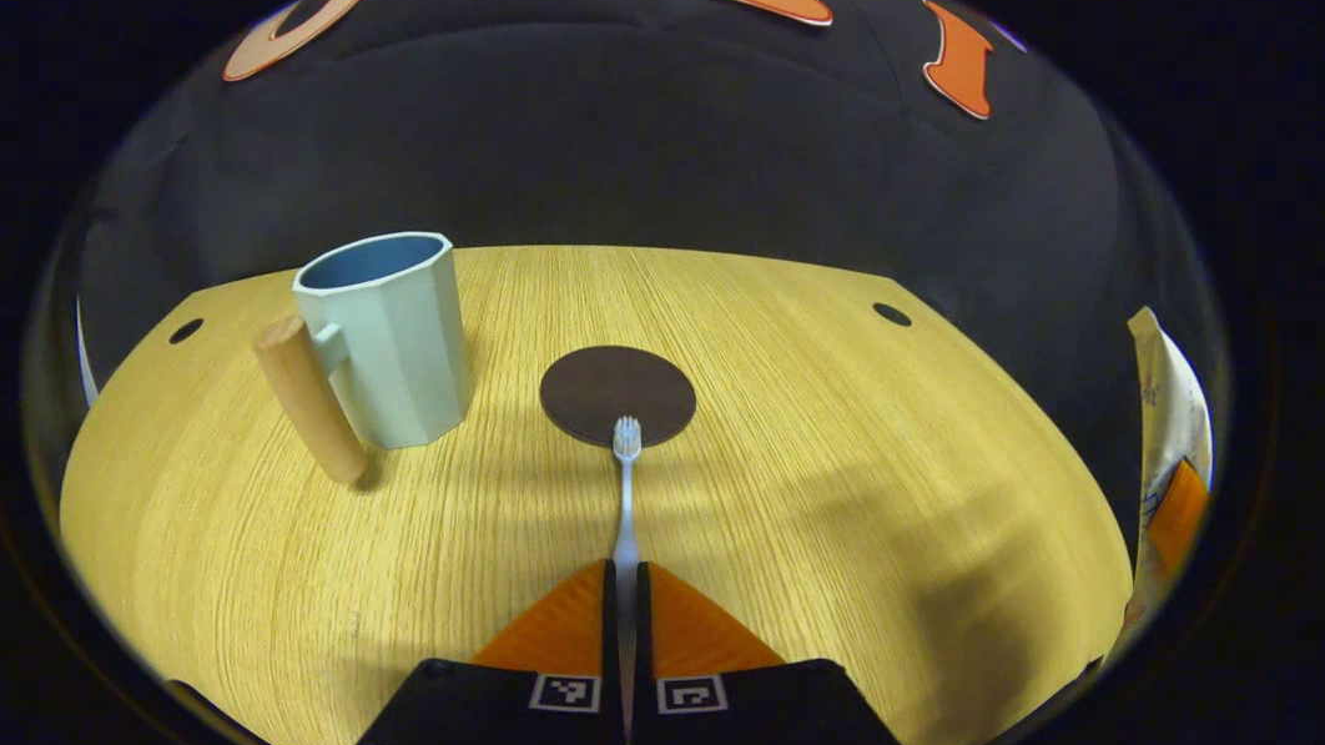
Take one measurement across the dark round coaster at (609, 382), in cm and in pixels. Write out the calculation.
True size ≈ 9.6 cm
Opposite edges: (540, 395), (695, 395)
Size in pixels = 695 - 540 = 155 px
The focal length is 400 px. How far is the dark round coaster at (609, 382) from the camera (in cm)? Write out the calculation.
Depth = focal length · true size / size in pixels = 400 · 9.6 / 155 = 24.8 cm
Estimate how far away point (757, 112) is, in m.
0.305
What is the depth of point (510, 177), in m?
0.360
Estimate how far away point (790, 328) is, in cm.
33.6
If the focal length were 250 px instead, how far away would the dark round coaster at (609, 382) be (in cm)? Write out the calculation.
Depth = focal length · true size / size in pixels = 250 · 9.6 / 155 = 15.5 cm
